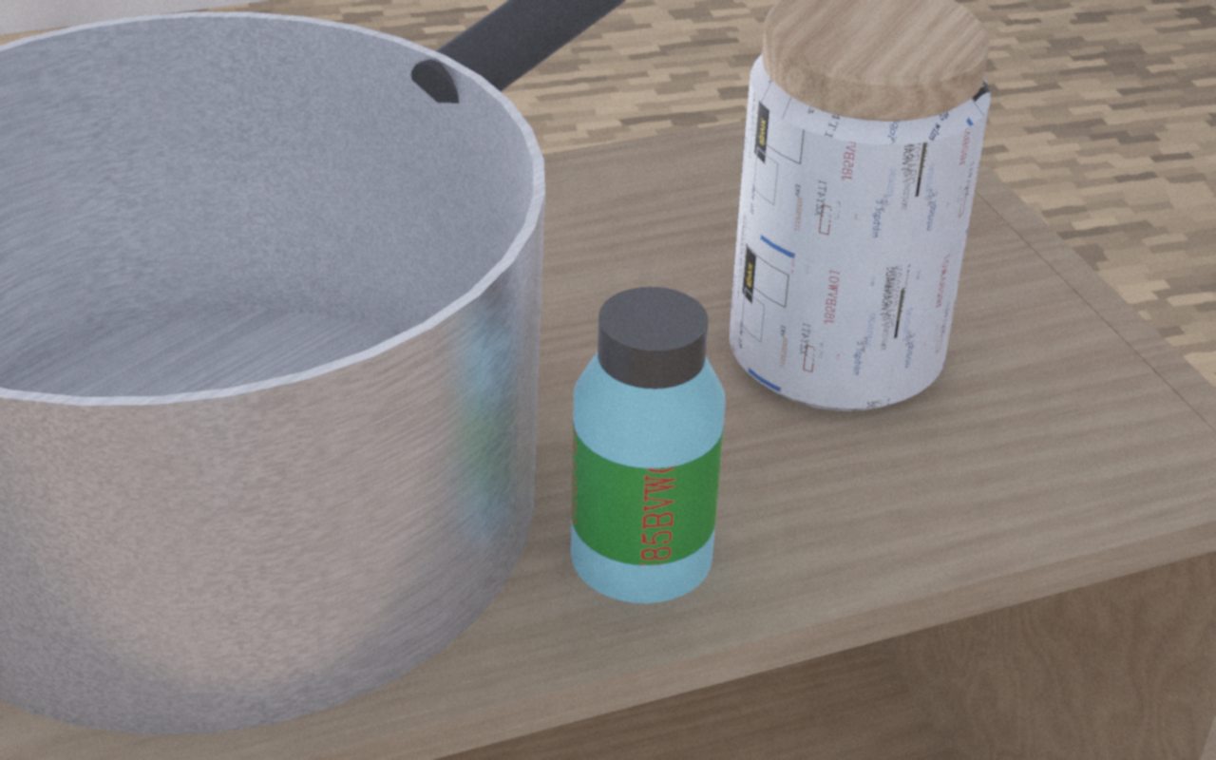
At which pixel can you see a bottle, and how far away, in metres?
(646, 449), 0.496 metres

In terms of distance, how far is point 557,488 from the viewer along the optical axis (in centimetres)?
57.1

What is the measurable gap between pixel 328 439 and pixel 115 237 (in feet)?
0.661

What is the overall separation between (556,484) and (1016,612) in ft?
0.879

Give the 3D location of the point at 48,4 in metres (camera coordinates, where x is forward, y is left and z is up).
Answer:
(3.411, 1.049, 0.705)

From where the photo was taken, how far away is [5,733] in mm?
486

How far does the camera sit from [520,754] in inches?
32.76

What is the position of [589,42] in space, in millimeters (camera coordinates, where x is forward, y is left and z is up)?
(3451, 35, 641)

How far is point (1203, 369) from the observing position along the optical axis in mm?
2677

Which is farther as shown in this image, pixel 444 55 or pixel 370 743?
pixel 444 55

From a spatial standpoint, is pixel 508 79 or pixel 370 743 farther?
pixel 508 79

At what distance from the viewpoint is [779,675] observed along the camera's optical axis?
875 millimetres

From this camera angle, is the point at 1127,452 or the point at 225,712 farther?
the point at 1127,452

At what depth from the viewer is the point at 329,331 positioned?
62.7 centimetres

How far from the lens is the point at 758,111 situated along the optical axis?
1.833 ft

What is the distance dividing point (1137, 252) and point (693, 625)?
8.369 feet

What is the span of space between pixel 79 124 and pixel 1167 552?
36.8 cm

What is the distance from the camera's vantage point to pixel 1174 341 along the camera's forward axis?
2.730 metres
